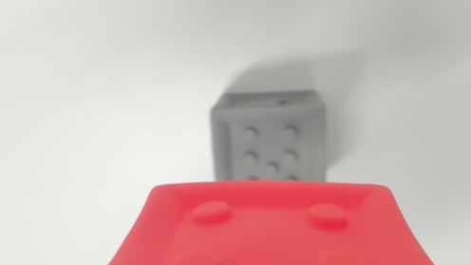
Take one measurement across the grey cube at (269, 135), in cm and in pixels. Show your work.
Real size ≈ 5.5 cm
Endpoints: (212, 137), (325, 135)
Apparent size = sqrt((325 - 212)^2 + (137 - 135)^2) = 113 px
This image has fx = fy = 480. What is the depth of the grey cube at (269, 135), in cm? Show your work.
Depth = focal length * real size / apparent size = 480 * 5.5 / 113 = 23.4 cm
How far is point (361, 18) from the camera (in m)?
0.27
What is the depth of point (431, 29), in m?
0.27
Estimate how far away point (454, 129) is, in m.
0.28
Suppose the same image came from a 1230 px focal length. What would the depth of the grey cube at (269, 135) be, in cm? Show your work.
Depth = focal length * real size / apparent size = 1230 * 5.5 / 113 = 59.9 cm
